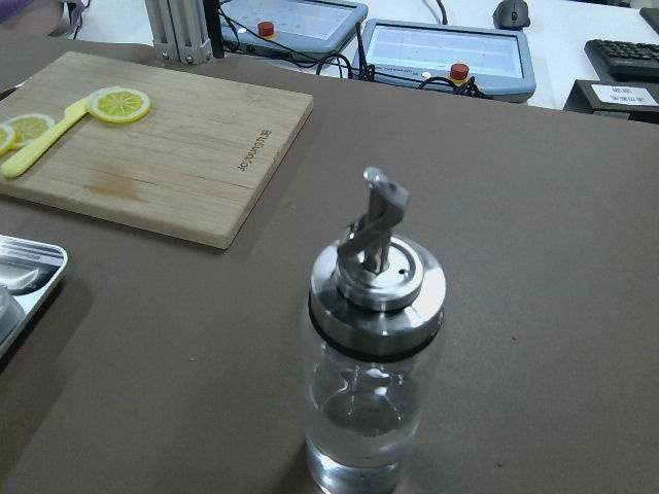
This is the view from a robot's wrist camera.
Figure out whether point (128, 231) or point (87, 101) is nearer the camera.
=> Point (128, 231), I think.
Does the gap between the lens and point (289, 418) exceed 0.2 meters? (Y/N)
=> Y
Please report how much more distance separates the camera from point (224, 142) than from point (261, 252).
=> Point (224, 142) is 0.077 meters farther back.
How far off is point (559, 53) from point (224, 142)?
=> It comes to 0.735 meters.
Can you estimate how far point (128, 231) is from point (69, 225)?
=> I get 0.053 meters.
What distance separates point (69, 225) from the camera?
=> That's 0.417 meters.
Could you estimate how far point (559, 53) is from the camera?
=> Somewhere near 0.902 meters.
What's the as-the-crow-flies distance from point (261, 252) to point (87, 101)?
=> About 0.277 meters.
